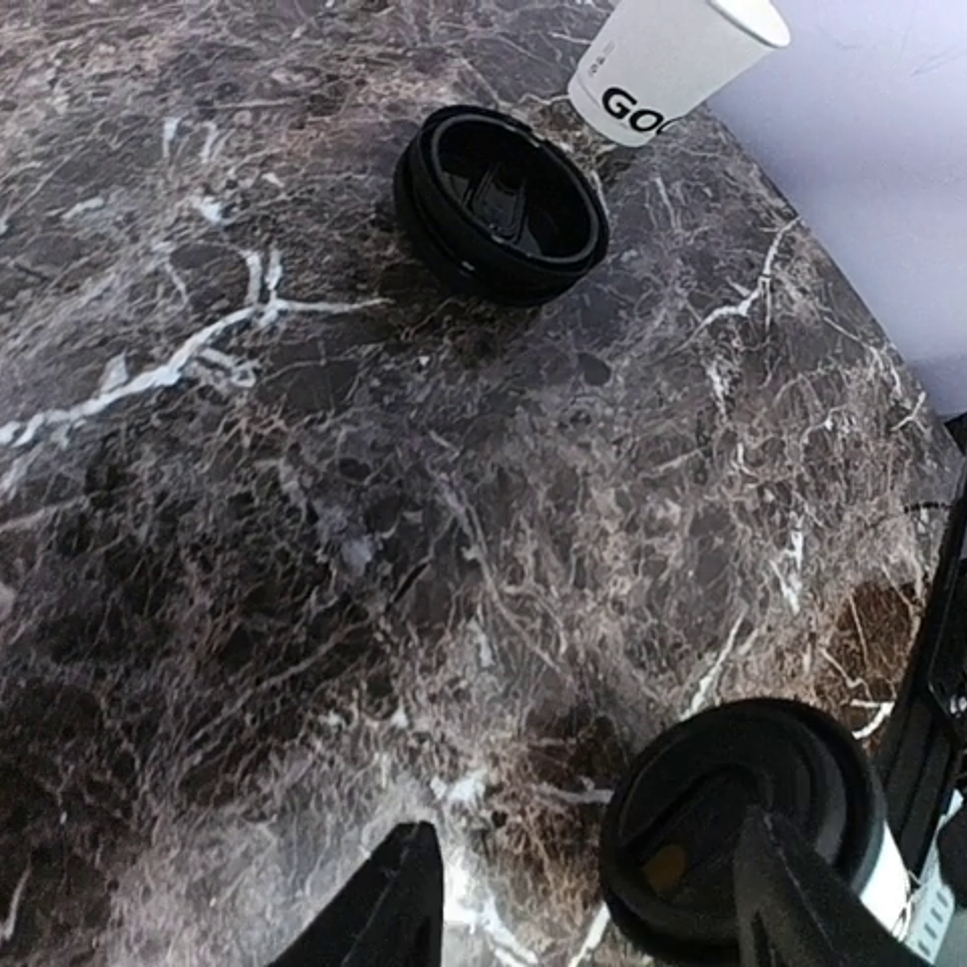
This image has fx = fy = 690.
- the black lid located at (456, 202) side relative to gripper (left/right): left
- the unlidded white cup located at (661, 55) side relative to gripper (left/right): right
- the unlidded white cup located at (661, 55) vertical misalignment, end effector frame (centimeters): up by 16.5
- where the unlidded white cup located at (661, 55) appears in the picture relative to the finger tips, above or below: above
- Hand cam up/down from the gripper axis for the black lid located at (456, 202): up
